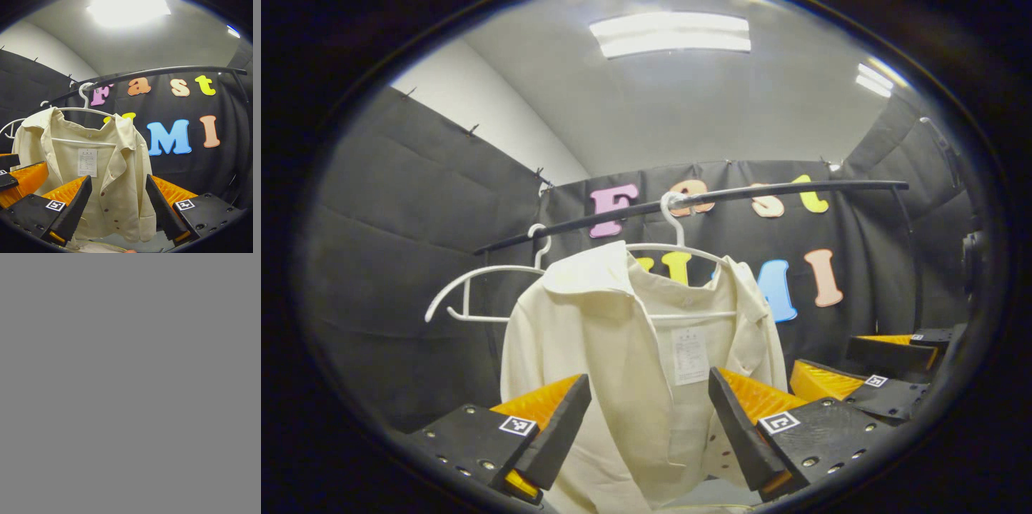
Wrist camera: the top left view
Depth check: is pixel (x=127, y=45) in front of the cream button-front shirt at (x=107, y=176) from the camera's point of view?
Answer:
No
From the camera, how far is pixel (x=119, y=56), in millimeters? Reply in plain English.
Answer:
The camera is separated from pixel (x=119, y=56) by 2047 mm.
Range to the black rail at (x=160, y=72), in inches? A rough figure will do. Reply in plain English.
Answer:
The z-distance from the camera to the black rail at (x=160, y=72) is 9 in.
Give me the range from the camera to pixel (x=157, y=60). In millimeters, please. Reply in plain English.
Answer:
Measured from the camera, pixel (x=157, y=60) is 2051 mm away.
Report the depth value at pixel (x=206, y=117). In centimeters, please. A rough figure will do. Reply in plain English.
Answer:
Pixel (x=206, y=117) lies at roughly 78 cm from the camera.
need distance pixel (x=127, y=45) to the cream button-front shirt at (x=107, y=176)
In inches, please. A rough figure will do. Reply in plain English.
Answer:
Measured point to point, pixel (x=127, y=45) and the cream button-front shirt at (x=107, y=176) are 98 in apart.
